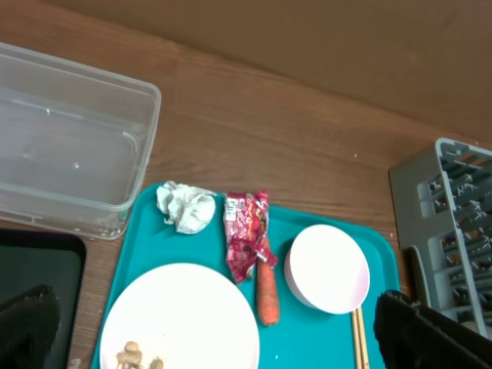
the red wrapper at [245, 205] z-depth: 48 centimeters
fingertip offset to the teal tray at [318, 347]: Right: 13 centimeters, down: 32 centimeters, forward: 23 centimeters
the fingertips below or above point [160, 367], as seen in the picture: Above
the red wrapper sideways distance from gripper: Right: 4 centimeters
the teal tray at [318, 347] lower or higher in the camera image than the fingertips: Lower
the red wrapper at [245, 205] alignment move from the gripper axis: Right: 4 centimeters, down: 16 centimeters
